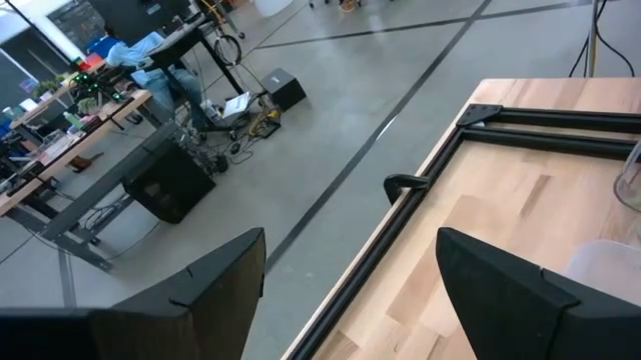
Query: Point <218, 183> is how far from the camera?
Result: ~281.0 centimeters
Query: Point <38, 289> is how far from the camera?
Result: ~298.6 centimeters
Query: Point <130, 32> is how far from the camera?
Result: ~262.6 centimeters
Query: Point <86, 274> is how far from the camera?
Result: ~278.3 centimeters
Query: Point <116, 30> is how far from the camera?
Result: ~256.6 centimeters
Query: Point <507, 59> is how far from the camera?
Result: ~210.7 centimeters
